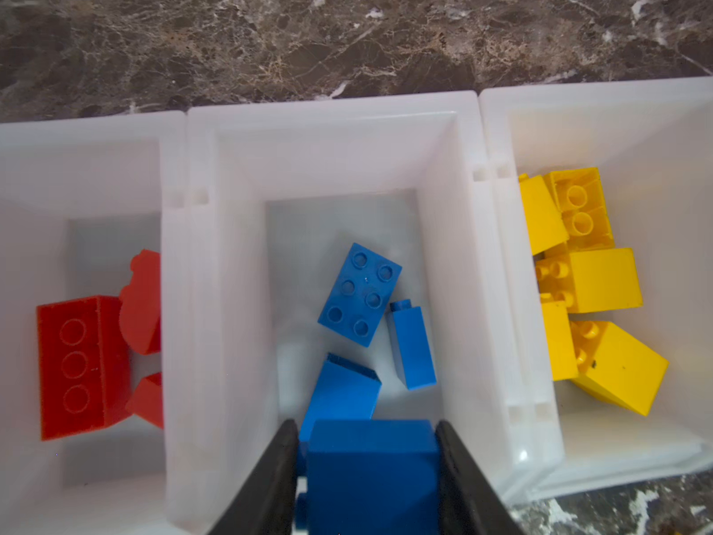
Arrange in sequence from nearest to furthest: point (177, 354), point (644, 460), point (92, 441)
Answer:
point (177, 354) < point (644, 460) < point (92, 441)

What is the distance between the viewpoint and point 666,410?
0.163 meters

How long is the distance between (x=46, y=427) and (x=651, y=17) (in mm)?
469

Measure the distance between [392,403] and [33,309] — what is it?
203 mm

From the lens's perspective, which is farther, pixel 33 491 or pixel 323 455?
pixel 33 491

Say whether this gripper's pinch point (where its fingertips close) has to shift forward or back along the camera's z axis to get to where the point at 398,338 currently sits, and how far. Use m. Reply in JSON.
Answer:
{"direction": "forward", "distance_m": 0.062}

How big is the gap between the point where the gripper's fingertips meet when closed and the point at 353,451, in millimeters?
16

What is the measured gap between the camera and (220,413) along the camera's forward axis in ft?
0.354

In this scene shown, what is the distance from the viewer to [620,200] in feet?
0.587

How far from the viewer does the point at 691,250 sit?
5.67 inches

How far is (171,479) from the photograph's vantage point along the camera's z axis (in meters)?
0.105

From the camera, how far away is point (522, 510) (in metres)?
0.180

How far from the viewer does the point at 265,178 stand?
0.537 feet

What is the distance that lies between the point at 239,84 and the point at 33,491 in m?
0.245

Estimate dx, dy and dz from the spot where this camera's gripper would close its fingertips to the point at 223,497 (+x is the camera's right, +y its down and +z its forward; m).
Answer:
(-0.048, 0.023, 0.010)

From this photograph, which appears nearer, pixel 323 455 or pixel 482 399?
pixel 323 455

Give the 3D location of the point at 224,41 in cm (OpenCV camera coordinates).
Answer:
(-9.3, -14.9, 21.5)

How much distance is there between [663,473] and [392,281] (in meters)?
0.169

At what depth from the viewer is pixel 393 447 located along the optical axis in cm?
8.0

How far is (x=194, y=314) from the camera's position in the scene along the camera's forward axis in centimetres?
11.2

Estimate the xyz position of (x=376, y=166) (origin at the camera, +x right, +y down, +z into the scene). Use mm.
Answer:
(11, -51, 163)

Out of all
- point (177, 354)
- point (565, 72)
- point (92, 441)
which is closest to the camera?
point (177, 354)

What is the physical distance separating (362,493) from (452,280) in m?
0.097

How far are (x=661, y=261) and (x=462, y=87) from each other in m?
0.159

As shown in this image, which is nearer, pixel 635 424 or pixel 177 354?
pixel 177 354

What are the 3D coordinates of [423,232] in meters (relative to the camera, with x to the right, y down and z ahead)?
(0.043, -0.021, 0.194)

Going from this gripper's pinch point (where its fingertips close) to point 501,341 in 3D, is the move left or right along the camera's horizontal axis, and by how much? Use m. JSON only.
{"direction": "right", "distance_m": 0.053}
